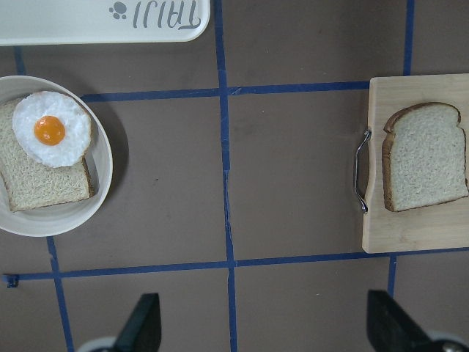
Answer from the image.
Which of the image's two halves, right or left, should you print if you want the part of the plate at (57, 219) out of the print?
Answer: right
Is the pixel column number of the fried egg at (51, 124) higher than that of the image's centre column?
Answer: no
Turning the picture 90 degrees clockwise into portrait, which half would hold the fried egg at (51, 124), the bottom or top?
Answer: top
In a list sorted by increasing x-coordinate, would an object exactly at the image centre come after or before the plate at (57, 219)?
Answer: after
